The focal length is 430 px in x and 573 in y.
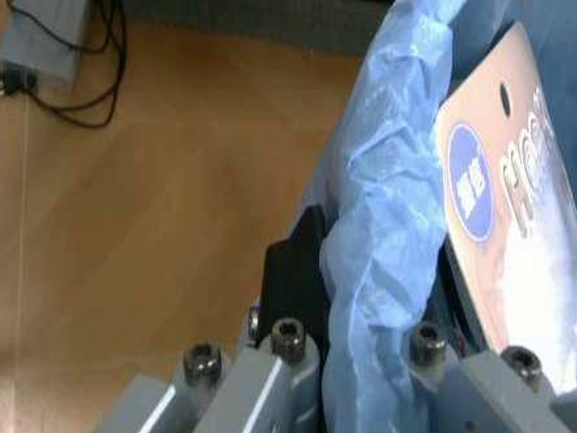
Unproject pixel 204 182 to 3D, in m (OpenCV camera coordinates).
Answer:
(-0.179, -0.053, 0.904)

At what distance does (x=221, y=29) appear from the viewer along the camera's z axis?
3.367ft

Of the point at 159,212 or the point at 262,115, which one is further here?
the point at 262,115

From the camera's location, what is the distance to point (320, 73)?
3.616ft

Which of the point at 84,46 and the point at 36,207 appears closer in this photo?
the point at 36,207

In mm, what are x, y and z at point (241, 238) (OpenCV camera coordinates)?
(-100, 36, 894)

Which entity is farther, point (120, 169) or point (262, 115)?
point (262, 115)

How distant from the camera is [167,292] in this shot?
80.9cm

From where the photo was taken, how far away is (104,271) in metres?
0.783

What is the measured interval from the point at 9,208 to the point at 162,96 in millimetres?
335

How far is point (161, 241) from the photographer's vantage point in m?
0.836

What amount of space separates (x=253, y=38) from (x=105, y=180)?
1.468 feet

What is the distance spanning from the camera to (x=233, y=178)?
36.60 inches

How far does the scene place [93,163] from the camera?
836 mm

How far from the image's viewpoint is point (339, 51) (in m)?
1.138

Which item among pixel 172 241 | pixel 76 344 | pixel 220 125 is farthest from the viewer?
pixel 220 125

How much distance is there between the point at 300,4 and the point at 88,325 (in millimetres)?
695

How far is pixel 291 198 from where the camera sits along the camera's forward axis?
96.2 centimetres

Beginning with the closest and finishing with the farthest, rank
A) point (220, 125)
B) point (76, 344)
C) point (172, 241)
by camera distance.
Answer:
point (76, 344) < point (172, 241) < point (220, 125)

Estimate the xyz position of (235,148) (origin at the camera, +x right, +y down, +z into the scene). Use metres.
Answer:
(-0.118, -0.114, 0.954)

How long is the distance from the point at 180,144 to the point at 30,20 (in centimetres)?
32.8

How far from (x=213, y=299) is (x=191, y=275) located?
0.184ft

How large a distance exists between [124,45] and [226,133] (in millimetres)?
262
